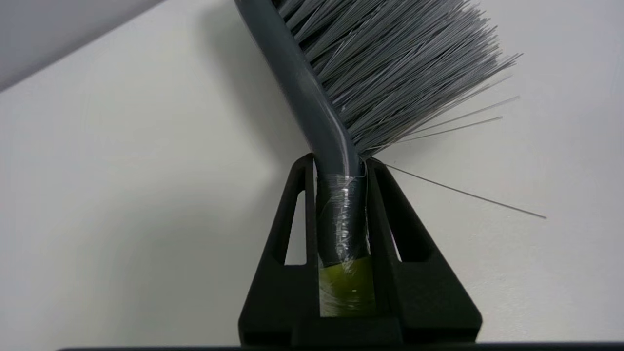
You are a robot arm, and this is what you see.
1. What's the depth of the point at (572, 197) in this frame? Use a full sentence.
Seen from the camera, the point at (572, 197) lies at a depth of 6in.
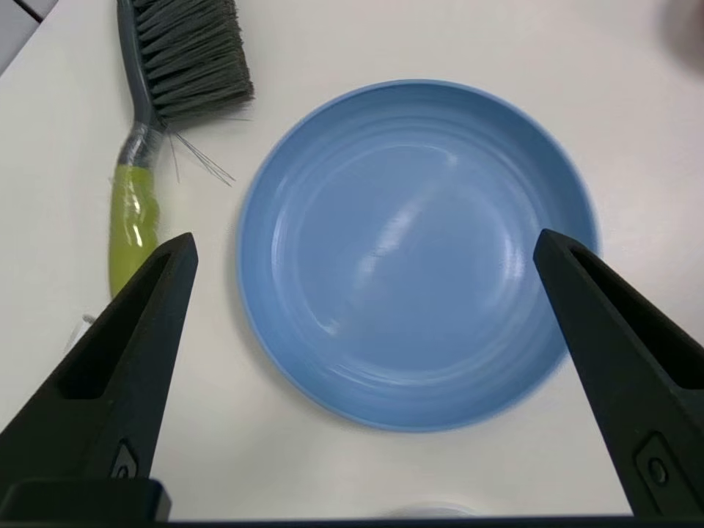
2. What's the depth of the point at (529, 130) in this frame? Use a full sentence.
Seen from the camera, the point at (529, 130) lies at a depth of 11in.
